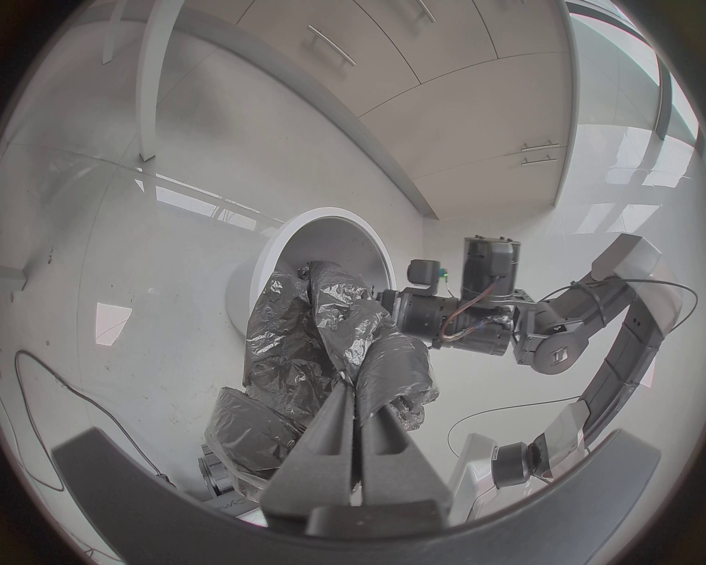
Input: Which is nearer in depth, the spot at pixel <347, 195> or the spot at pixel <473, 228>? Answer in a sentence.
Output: Looking at the spot at pixel <347, 195> and the spot at pixel <473, 228>, what sits nearer the lens is the spot at pixel <347, 195>.
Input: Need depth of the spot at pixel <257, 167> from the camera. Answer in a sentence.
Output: The spot at pixel <257, 167> appears at a camera distance of 15 inches.
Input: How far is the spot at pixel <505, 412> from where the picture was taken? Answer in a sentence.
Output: In camera coordinates, the spot at pixel <505, 412> has a depth of 25 inches.
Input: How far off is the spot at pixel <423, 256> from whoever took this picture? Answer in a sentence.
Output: Judging by eye, the spot at pixel <423, 256> is 43 inches from the camera.
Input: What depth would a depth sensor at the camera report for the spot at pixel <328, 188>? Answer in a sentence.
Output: In this image, the depth of the spot at pixel <328, 188> is roughly 21 inches.
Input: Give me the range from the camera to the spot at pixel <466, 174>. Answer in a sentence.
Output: Seen from the camera, the spot at pixel <466, 174> lies at a depth of 25 inches.
